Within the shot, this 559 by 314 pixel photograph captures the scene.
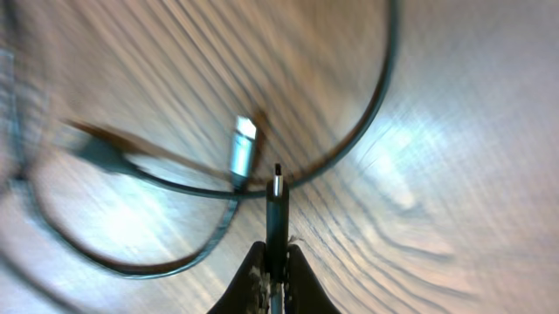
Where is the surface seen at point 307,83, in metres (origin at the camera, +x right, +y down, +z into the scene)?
(0.013, -0.035, 0.134)

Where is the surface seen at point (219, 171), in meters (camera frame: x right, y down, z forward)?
(-0.032, 0.007, 0.151)

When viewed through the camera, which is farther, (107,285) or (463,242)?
(107,285)

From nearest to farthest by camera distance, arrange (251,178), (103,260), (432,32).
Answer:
1. (432,32)
2. (251,178)
3. (103,260)

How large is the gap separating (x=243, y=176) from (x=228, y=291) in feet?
0.28

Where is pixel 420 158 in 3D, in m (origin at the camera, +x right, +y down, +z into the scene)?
(0.069, 0.000, 0.140)

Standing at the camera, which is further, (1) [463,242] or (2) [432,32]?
(1) [463,242]

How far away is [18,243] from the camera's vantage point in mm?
178

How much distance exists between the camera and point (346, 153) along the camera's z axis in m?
0.14

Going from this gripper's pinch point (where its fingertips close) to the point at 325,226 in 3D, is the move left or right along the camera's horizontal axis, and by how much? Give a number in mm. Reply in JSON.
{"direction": "right", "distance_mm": 26}

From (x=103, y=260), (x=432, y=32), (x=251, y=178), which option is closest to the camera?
(x=432, y=32)

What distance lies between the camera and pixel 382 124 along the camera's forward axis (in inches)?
5.39

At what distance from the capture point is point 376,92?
0.436 feet

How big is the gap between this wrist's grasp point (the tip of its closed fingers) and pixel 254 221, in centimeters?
6.4

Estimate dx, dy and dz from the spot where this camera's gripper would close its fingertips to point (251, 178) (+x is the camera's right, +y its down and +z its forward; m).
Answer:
(-0.014, -0.023, 0.055)

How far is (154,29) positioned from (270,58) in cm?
5.7

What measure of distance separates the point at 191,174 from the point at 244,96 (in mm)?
52

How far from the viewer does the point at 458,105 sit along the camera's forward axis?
13.1 centimetres

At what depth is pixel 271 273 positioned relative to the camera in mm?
87

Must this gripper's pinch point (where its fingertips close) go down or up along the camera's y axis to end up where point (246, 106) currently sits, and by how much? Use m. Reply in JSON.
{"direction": "up", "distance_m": 0.059}

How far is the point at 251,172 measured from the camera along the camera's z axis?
0.490 feet

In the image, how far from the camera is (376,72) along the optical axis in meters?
0.13

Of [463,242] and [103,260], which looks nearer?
[463,242]

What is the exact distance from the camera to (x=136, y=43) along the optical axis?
0.14 metres

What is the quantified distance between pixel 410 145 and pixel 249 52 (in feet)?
0.29

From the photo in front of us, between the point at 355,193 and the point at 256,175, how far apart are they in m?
0.05

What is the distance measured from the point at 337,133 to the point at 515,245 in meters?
0.11
